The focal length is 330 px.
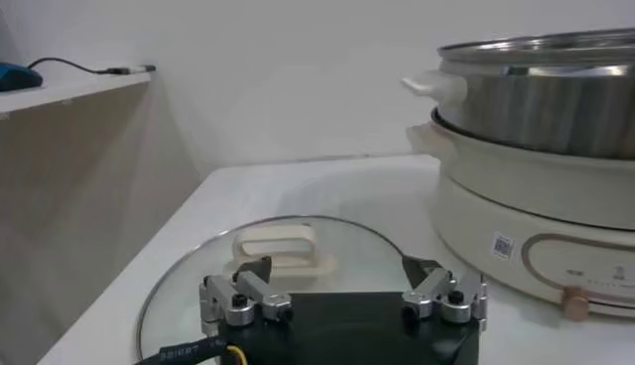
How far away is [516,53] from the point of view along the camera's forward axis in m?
0.24

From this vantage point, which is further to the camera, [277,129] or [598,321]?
[277,129]

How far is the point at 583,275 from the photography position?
0.26 metres

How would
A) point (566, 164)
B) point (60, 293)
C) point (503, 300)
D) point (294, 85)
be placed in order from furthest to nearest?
point (60, 293) → point (294, 85) → point (503, 300) → point (566, 164)

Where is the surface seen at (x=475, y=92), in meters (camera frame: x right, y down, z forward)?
(0.133, -0.080, 0.279)

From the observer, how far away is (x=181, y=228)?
19.13 inches

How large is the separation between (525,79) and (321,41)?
0.44 meters

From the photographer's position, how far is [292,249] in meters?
0.33

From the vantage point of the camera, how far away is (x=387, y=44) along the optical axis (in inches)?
23.68

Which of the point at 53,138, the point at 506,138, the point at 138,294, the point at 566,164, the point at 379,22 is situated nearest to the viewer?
the point at 566,164

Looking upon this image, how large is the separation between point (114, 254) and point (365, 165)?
0.68m

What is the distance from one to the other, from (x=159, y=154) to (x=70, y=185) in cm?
24.2

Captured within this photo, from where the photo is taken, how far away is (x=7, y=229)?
31.79 inches

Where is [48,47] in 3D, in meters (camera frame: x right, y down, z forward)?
(-0.530, -0.269, 0.628)

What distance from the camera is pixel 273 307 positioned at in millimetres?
150

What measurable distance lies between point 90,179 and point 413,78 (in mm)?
750

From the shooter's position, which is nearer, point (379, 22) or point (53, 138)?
point (379, 22)

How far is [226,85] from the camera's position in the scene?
2.116ft

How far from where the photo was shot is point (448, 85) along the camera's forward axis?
0.29 meters

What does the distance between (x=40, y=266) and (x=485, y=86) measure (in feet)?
3.61

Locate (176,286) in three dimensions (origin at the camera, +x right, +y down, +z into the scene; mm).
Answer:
(-163, 113, 365)

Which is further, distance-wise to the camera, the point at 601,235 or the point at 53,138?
the point at 53,138

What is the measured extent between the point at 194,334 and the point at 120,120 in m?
0.56
